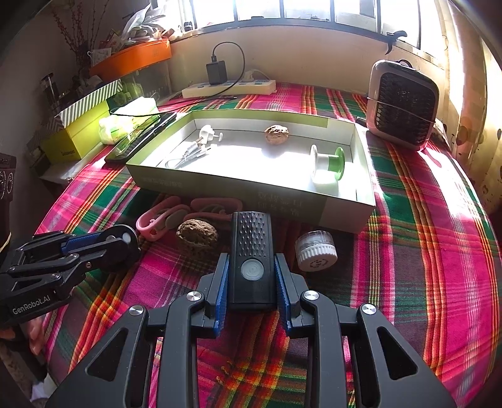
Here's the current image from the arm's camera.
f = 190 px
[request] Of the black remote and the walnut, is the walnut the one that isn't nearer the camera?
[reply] yes
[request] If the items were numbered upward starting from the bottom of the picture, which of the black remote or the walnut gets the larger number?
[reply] the walnut
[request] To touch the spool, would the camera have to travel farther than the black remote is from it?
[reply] yes
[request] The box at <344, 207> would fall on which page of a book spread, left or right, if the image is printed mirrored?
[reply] left
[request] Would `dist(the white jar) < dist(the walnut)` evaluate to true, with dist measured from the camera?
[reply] yes
